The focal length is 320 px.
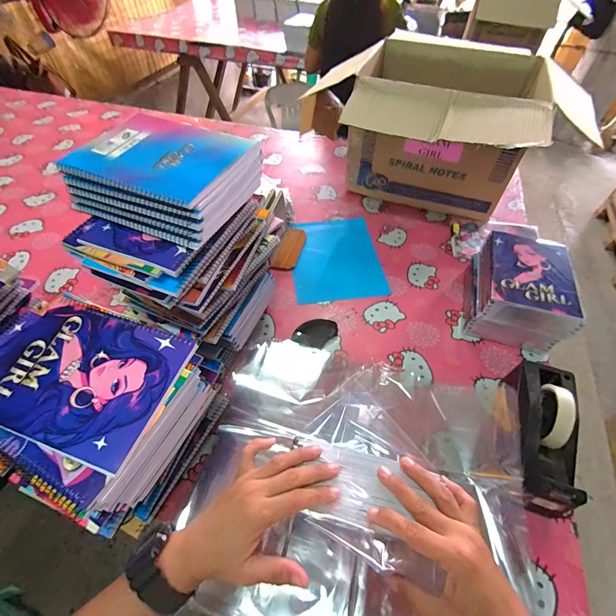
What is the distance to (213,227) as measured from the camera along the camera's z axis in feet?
1.283

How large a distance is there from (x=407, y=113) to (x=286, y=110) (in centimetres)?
216.4

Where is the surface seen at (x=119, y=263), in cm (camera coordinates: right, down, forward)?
(-23.0, -5.4, 39.2)

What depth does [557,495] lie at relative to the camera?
41.4 centimetres

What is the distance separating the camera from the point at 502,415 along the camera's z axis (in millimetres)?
510

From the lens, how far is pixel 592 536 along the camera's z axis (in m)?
1.094

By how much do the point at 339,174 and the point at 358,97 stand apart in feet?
1.029

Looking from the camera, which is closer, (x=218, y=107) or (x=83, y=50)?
(x=83, y=50)

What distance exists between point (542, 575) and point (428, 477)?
30.2 cm

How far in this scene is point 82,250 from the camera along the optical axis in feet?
1.317

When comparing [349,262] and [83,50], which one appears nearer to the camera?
[349,262]

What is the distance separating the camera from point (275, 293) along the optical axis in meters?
0.730

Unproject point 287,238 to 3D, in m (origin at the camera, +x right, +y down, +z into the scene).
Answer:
(-0.054, -0.181, 0.832)

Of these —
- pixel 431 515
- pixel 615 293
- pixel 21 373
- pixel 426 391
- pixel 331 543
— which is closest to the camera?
pixel 431 515

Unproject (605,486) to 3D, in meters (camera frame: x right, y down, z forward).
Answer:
(1.157, 0.693, 1.250)

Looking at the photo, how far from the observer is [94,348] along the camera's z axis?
1.214 feet

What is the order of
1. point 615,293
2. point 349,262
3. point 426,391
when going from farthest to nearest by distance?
1. point 615,293
2. point 349,262
3. point 426,391

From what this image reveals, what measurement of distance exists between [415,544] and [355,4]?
1832mm

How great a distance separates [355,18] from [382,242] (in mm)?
1203

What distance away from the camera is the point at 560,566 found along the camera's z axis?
0.435 metres

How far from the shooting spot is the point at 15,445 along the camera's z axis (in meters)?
0.314

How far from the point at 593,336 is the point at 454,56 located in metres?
1.510

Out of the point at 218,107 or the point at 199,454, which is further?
the point at 218,107
